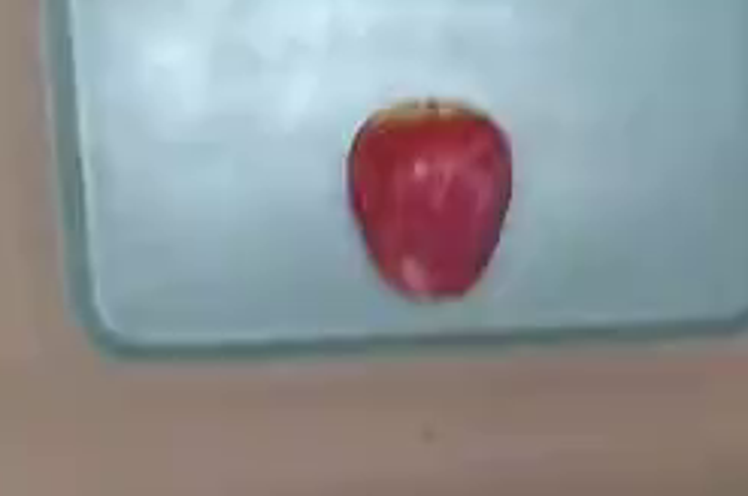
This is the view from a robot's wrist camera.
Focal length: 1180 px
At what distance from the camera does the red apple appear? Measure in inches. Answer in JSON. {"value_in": 19.2}
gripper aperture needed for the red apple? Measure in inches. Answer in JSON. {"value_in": 2.6}
